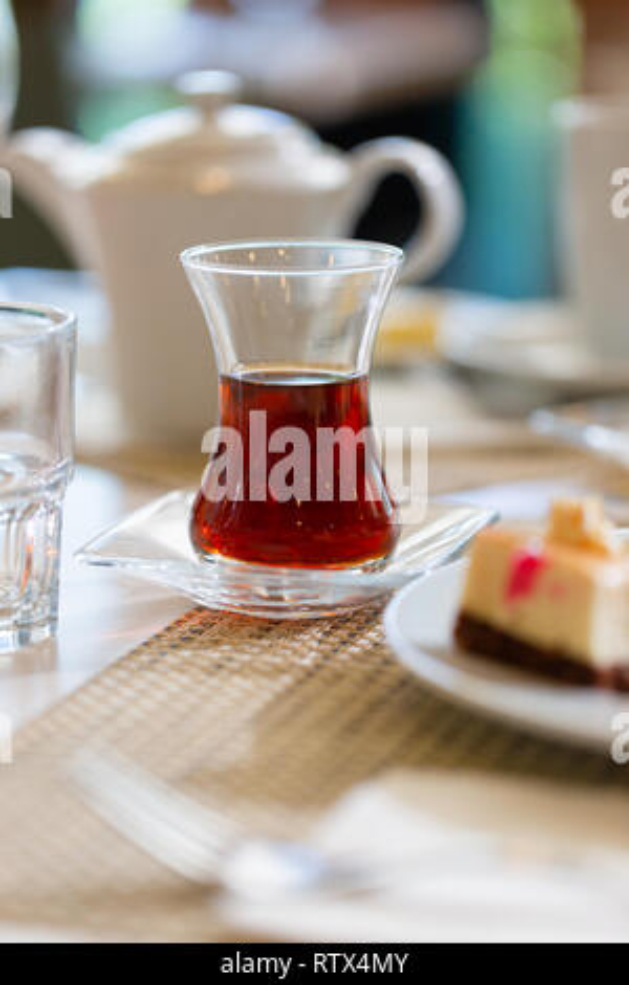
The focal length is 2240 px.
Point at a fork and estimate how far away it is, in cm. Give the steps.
Location: (233, 843)
Edge pixels: (78, 793), (476, 860)
Apparent size = sqrt((476 - 78)^2 + (860 - 793)^2) = 404 px
Actual size ≈ 9.5 cm
Distance from the camera = focal length * actual size / apparent size = 2240 * 9.5 / 404 = 52.7 cm
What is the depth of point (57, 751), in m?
0.577
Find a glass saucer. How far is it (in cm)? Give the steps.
Location: (273, 583)
Edge pixels: (84, 562), (495, 516)
Apparent size = sqrt((495 - 84)^2 + (562 - 516)^2) = 414 px
Actual size ≈ 12.4 cm
Distance from the camera = focal length * actual size / apparent size = 2240 * 12.4 / 414 = 67.1 cm
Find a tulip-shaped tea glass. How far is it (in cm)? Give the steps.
Location: (292, 405)
Edge pixels: (292, 242), (296, 564)
Apparent size = sqrt((296 - 292)^2 + (564 - 242)^2) = 322 px
Actual size ≈ 9.7 cm
Distance from the camera = focal length * actual size / apparent size = 2240 * 9.7 / 322 = 67.5 cm
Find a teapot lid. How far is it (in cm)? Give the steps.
Location: (210, 128)
Edge pixels: (107, 139), (305, 126)
Apparent size = sqrt((305 - 107)^2 + (139 - 126)^2) = 198 px
Actual size ≈ 7.9 cm
Distance from the camera = focal length * actual size / apparent size = 2240 * 7.9 / 198 = 89.4 cm
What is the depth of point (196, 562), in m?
0.682
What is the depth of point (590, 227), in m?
0.980
